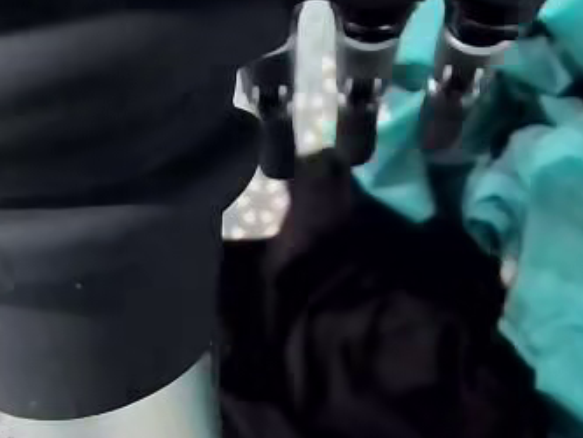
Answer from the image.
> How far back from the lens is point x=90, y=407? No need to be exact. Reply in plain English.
The distance from the camera to point x=90, y=407 is 7 centimeters.
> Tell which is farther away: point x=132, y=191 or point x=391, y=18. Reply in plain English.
Of the pair point x=132, y=191 and point x=391, y=18, the one farther out is point x=391, y=18.
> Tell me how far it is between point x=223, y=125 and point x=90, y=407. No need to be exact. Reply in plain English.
Point x=90, y=407 lies at a distance from point x=223, y=125 of about 4 centimeters.
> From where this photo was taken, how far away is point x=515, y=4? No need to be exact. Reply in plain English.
From where the picture was taken, point x=515, y=4 is about 7 centimeters away.
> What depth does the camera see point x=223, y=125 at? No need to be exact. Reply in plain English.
The camera is separated from point x=223, y=125 by 6 centimeters.
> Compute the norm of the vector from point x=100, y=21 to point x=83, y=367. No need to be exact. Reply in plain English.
Going straight from point x=100, y=21 to point x=83, y=367 covers 4 centimeters.
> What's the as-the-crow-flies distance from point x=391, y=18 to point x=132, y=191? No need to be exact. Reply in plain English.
The segment joining point x=391, y=18 and point x=132, y=191 has a length of 7 centimeters.
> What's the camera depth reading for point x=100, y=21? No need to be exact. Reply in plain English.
Relative to the camera, point x=100, y=21 sits at a depth of 4 centimeters.
